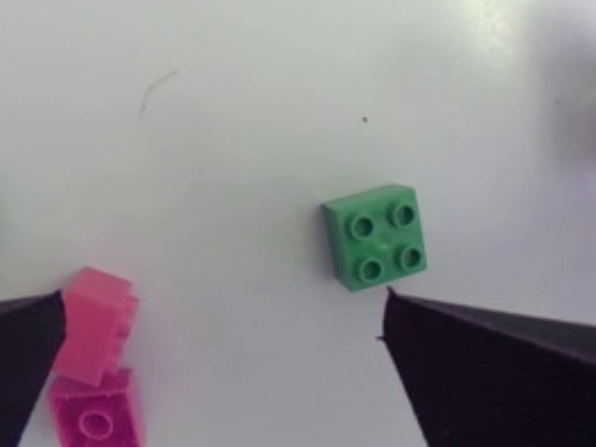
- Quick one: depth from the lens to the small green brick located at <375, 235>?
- ~18.3 cm
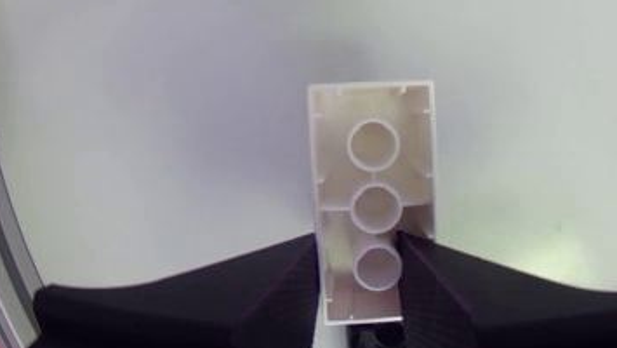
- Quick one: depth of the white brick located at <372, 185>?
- ~11.7 cm
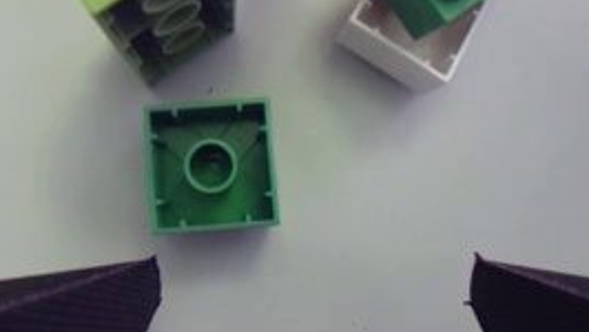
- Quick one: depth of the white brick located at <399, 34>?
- ~13.4 cm
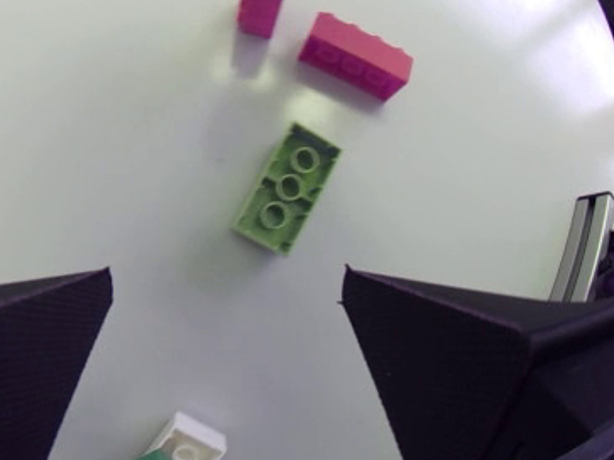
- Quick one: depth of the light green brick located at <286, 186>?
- ~19.6 cm
